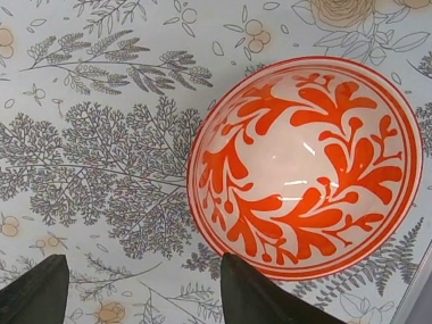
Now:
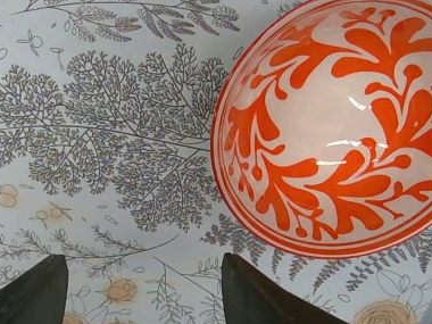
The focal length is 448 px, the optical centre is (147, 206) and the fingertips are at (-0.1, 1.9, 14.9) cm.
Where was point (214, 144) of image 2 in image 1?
[189, 182]
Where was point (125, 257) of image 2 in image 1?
[115, 282]
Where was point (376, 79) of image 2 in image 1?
[327, 128]
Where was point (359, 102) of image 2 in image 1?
[312, 148]
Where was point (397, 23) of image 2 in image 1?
[338, 85]
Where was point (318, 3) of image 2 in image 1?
[274, 70]
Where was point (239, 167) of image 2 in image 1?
[212, 202]
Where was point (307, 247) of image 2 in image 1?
[271, 270]
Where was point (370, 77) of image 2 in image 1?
[322, 127]
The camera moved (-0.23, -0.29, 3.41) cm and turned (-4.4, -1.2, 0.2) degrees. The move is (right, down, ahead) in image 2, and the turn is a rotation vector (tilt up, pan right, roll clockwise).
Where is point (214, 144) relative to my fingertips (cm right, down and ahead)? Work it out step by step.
Match in image 1: (189, 182)
Lens distortion: small
Without the rotation = (189, 182) rotated by (4.4, 1.2, -0.2) degrees = (199, 147)
Disparity in x = 199 − 214 = -15 px
Pixels from centre = 199 − 147 = 52 px
Depth = (focal length × move right − pixels from centre × move ahead) ÷ disparity = (448 × (-0.23) − 52 × 3.41) ÷ (-15) = (-103.04 − 177.32) ÷ (-15) = -280.36 ÷ (-15) = 18.7 cm
Right of the camera = (x − centre x) × depth ÷ focal length = (214 − 147) × 18.7 ÷ 448 = 2.8 cm
Down from the camera = (y − centre y) × depth ÷ focal length = (144 − 206) × 18.7 ÷ 448 = -2.6 cm
Offset = (right, down, depth) − fingertips = (2.8, -2.6, 18.7) − (-0.1, 1.9, 14.9) = (2.9, -4.5, 3.8) cm
Is that point where the fingertips would close? no
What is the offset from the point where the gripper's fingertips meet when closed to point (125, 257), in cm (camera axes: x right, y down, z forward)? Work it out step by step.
Match in image 1: (115, 282)
Lens distortion: small
Without the rotation = (115, 282) rotated by (4.4, 1.2, -0.2) degrees = (125, 247)
Disparity in y = 247 − 257 = -10 px
Pixels from centre = 247 − 206 = 41 px
Depth = (focal length × move down − pixels from centre × move ahead) ÷ disparity = (448 × (-0.29) − 41 × 3.41) ÷ (-10) = (-129.92 − 139.81) ÷ (-10) = -269.73 ÷ (-10) = 27.0 cm
Right of the camera = (x − centre x) × depth ÷ focal length = (125 − 147) × 27.0 ÷ 448 = -1.3 cm
Down from the camera = (y − centre y) × depth ÷ focal length = (257 − 206) × 27.0 ÷ 448 = 3.1 cm
Offset = (right, down, depth) − fingertips = (-1.3, 3.1, 27.0) − (-0.1, 1.9, 14.9) = (-1.2, 1.2, 12.1) cm
Is that point where the fingertips would close? no
